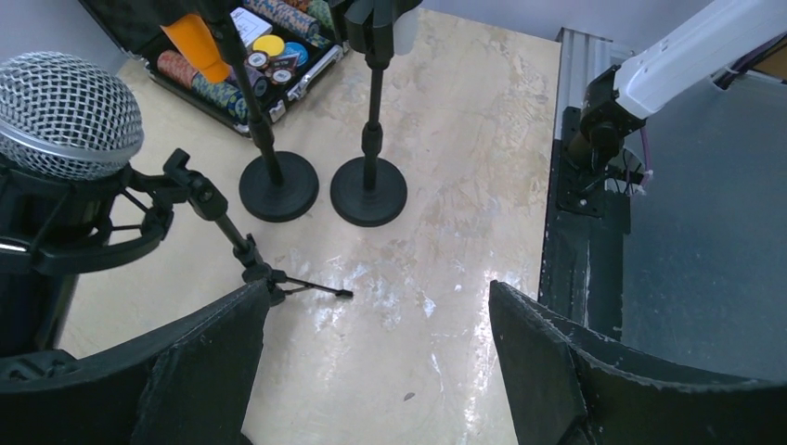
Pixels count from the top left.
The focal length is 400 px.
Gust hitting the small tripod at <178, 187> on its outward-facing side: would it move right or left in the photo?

Right.

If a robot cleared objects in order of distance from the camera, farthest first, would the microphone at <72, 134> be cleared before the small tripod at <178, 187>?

No.

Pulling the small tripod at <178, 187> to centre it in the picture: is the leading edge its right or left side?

Right.

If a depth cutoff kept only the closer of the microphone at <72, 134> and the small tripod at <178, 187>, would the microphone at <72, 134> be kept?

Yes.

